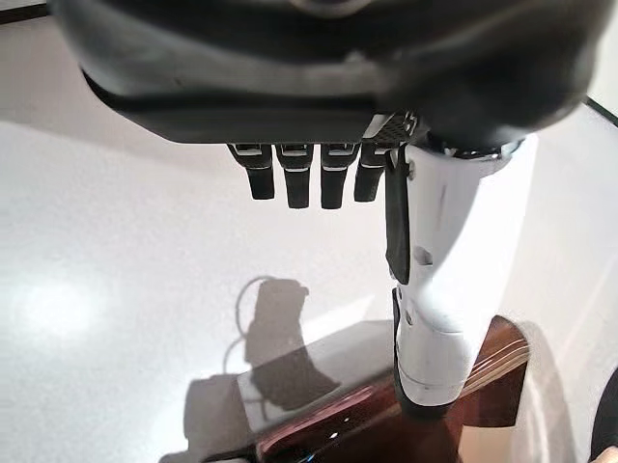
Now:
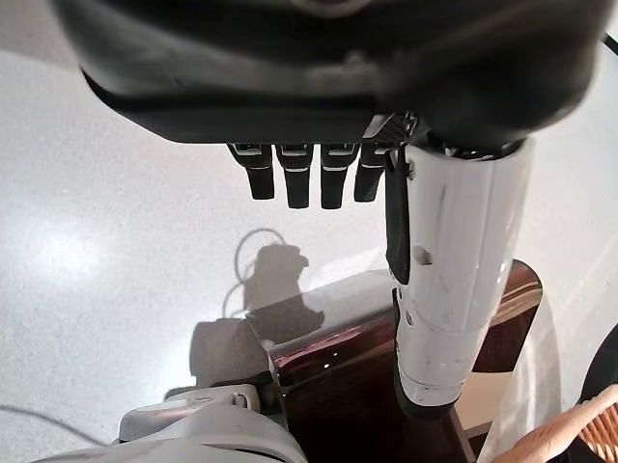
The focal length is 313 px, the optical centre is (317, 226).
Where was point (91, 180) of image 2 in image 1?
[84, 244]
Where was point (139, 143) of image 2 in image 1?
[133, 205]
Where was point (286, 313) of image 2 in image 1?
[281, 371]
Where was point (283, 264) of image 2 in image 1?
[276, 319]
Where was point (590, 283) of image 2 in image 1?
[588, 321]
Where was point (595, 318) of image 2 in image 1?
[598, 358]
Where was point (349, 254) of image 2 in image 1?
[343, 304]
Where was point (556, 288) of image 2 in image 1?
[554, 331]
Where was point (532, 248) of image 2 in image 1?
[525, 288]
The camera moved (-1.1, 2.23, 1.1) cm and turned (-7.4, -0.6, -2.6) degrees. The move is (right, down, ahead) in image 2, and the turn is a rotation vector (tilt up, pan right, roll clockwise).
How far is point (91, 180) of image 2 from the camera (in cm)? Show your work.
Same point in image 1: (84, 244)
Lens distortion: small
Corrected for the turn = (84, 244) rotated by (7.4, 0.6, 2.6) degrees = (89, 193)
Parallax in y = 193 - 180 = 13 px
Pixels from centre = 193 - 226 = -33 px
Depth = (focal length · move down - pixels from centre · move ahead) / parallax = (313 · 2.23 - (-33) · 1.1) / 13 = (697.99 - (-36.3)) / 13 = 734.29 / 13 = 56.5 cm
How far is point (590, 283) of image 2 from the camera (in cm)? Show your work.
Same point in image 1: (588, 321)
Lens distortion: small
Corrected for the turn = (588, 321) rotated by (7.4, 0.6, 2.6) degrees = (581, 291)
Parallax in x = 581 - 590 = -9 px, too small to triangulate
Estimated depth ≈ 73.3 cm
